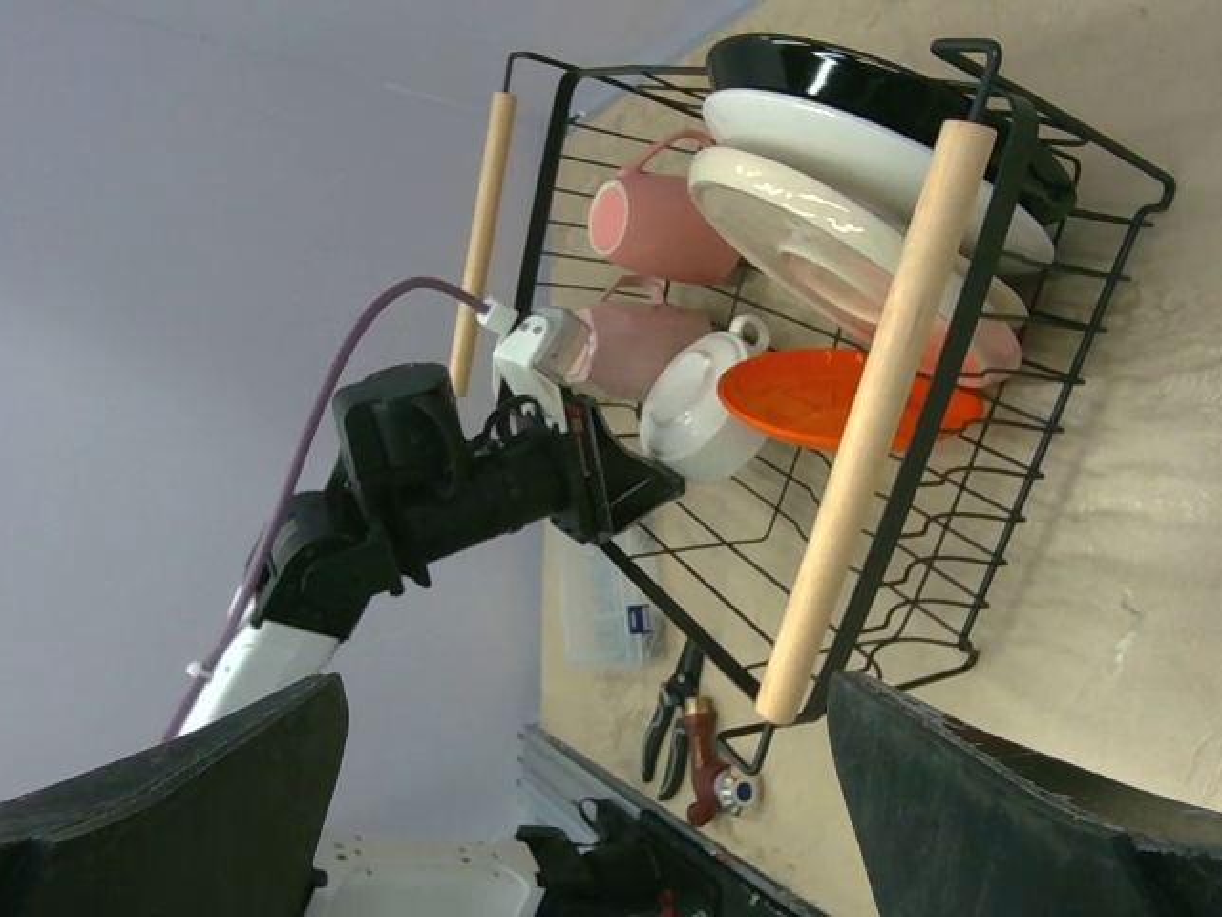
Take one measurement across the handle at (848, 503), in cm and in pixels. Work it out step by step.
True size ≈ 24.4 cm
Opposite edges: (777, 722), (973, 123)
Size in the image = √((973 - 777)² + (722 - 123)²) = 630 px
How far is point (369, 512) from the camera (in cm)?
49.0
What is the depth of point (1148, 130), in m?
0.415
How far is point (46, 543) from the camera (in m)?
0.781
